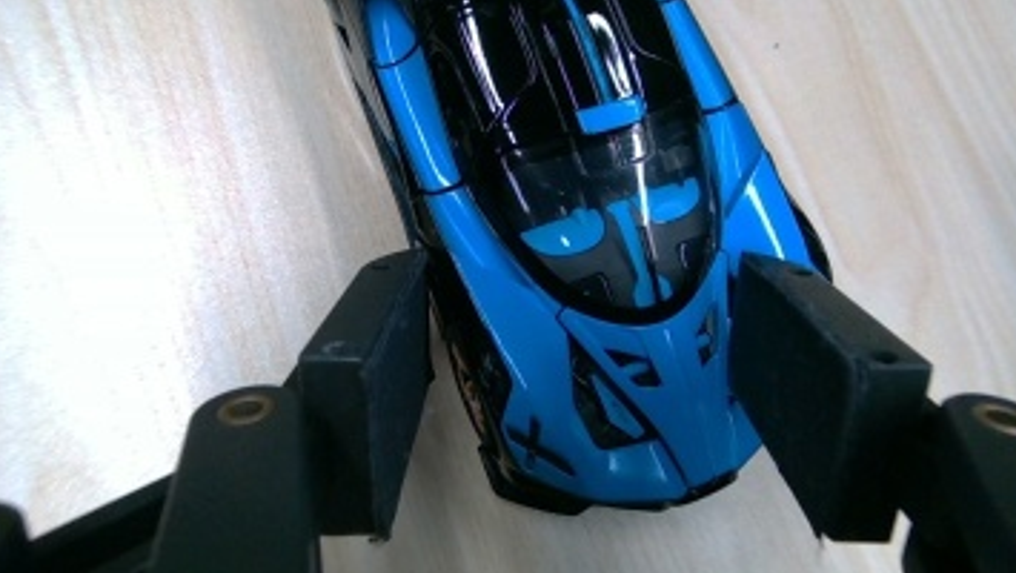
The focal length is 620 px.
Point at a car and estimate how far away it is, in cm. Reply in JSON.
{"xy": [590, 193], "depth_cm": 8.6}
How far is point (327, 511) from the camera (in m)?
0.07
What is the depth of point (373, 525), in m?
0.07
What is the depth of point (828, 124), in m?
0.16
